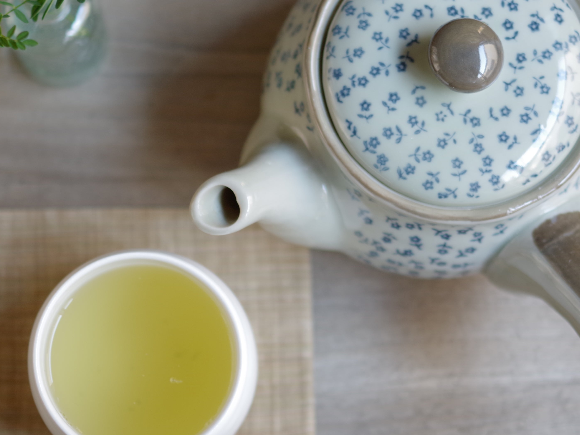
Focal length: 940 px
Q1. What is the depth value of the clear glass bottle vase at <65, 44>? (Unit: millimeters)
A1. 382 millimeters.

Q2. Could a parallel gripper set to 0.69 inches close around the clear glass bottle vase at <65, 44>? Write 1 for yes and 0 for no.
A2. 0

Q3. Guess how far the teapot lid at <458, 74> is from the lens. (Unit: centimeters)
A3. 29 centimeters.

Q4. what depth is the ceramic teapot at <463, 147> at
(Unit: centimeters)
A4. 30 centimeters.

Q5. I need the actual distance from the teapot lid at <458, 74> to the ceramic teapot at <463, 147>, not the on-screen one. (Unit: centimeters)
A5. 3 centimeters.

